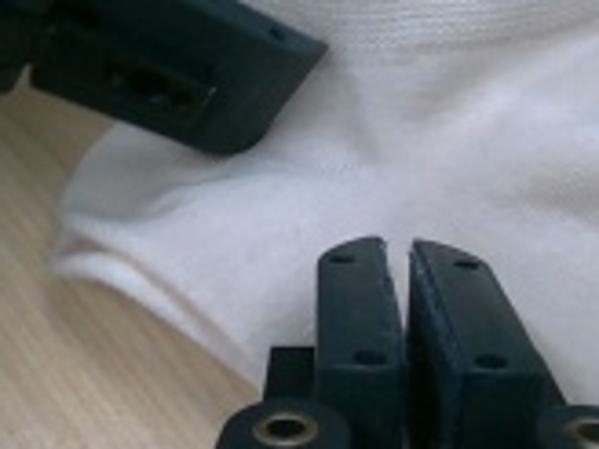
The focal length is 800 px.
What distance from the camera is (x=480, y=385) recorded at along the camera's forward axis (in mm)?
70

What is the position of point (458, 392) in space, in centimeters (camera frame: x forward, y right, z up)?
(7.1, 1.5, -1.5)

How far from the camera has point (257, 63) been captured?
0.351 ft

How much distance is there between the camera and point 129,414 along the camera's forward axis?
116 millimetres

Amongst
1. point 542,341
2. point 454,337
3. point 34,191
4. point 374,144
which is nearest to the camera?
point 454,337

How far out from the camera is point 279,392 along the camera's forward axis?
0.08m

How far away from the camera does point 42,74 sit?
112 mm

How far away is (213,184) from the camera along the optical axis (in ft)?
0.40

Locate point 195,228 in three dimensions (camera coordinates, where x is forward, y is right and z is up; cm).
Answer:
(11.5, -1.5, -0.1)

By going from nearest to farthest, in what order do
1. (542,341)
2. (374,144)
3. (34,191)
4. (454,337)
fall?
(454,337), (542,341), (374,144), (34,191)

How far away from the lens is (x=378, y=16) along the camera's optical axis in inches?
4.65

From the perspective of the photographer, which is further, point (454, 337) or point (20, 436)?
point (20, 436)

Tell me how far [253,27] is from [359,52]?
0.02 m

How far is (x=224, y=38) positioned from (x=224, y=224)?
0.085 feet

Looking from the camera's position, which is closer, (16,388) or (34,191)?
(16,388)

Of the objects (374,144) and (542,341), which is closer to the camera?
(542,341)

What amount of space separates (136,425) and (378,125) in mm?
57

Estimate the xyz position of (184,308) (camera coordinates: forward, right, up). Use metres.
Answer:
(0.108, -0.015, -0.012)

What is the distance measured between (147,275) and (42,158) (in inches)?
1.91

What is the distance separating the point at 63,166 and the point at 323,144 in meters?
0.05

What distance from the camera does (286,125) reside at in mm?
126

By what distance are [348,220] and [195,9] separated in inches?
1.41

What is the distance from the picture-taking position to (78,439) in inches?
4.51
